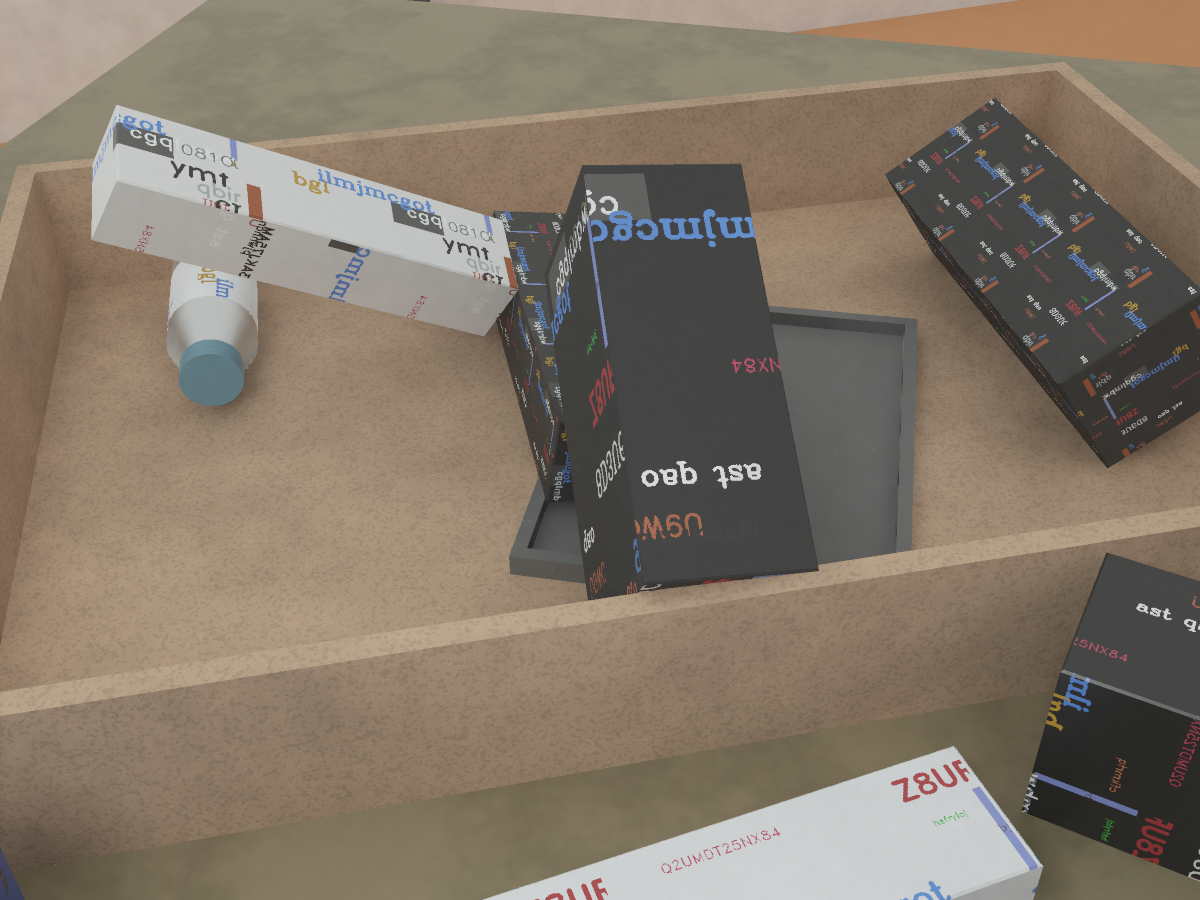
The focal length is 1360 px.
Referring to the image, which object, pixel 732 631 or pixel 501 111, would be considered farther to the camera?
pixel 501 111

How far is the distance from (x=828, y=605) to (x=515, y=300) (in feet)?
0.851

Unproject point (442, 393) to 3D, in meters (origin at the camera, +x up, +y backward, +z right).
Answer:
(0.028, -0.677, -0.078)

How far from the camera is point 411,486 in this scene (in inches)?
24.39

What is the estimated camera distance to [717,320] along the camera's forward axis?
1.610 feet

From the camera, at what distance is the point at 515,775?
0.487 m

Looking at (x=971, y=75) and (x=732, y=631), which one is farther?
(x=971, y=75)

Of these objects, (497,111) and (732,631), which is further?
(497,111)

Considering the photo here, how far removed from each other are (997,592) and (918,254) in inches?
13.48

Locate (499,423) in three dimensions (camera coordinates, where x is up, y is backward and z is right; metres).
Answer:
(0.013, -0.657, -0.048)

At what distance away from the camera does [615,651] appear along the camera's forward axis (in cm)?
45.9

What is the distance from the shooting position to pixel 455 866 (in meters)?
0.462

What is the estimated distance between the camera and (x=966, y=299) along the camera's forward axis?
740 mm

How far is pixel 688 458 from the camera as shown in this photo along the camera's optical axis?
0.469 m

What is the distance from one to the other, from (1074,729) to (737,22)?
2901 mm

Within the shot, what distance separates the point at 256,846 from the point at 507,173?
42.7 centimetres

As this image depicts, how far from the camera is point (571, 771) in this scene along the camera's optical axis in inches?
19.36
